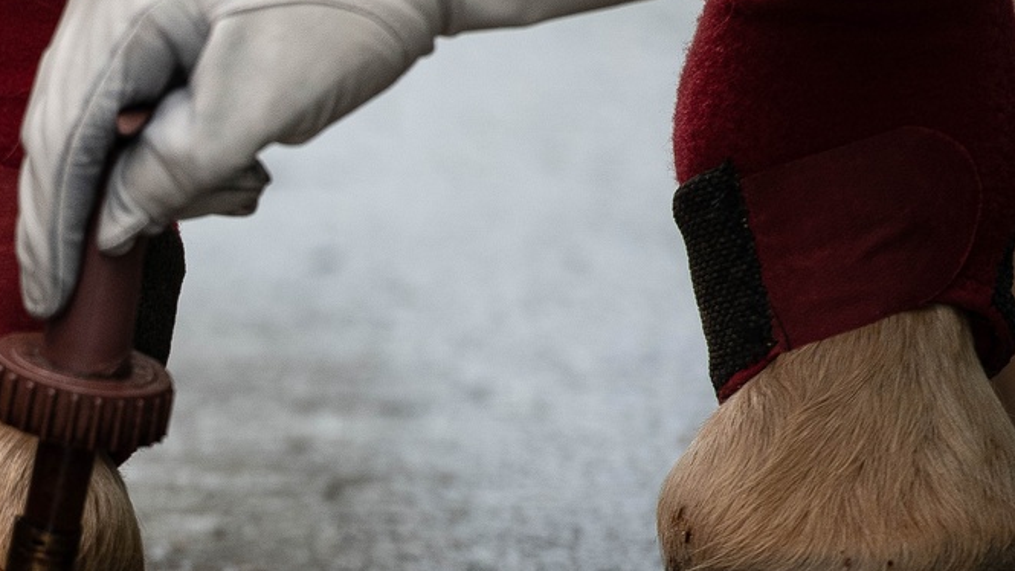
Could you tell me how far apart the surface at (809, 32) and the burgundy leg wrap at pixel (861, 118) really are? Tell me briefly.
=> Looks like 0.1 feet.
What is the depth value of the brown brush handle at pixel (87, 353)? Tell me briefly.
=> 3.9 feet.
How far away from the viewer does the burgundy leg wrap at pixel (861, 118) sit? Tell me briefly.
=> Somewhere near 4.2 feet.
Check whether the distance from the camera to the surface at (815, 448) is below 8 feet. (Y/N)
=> Y
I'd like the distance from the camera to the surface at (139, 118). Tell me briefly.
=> Roughly 3.7 feet from the viewpoint.
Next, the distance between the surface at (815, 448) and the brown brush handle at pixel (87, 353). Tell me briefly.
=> Approximately 0.8 feet.
